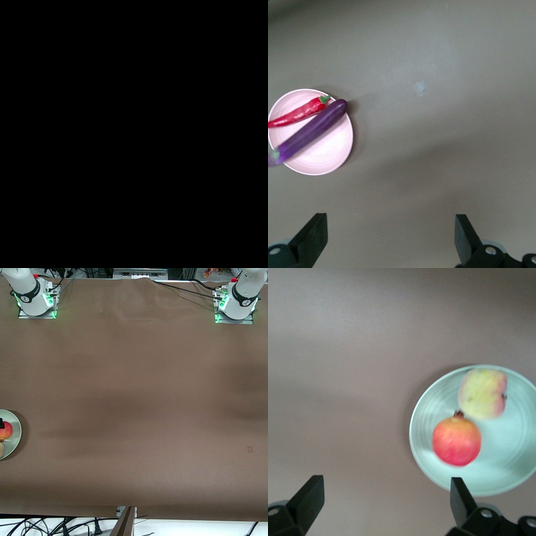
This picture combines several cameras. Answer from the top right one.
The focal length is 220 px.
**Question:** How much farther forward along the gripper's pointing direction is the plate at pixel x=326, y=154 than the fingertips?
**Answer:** About 35.2 centimetres.

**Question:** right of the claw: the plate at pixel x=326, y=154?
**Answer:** No.

